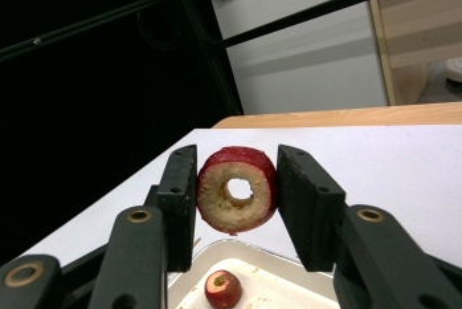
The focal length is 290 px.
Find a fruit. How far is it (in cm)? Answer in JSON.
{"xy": [224, 287], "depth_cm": 22.1}
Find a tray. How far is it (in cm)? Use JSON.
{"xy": [279, 287], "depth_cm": 22.2}
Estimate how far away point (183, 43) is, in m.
1.456
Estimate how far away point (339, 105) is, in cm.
156.9
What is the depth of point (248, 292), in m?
0.230
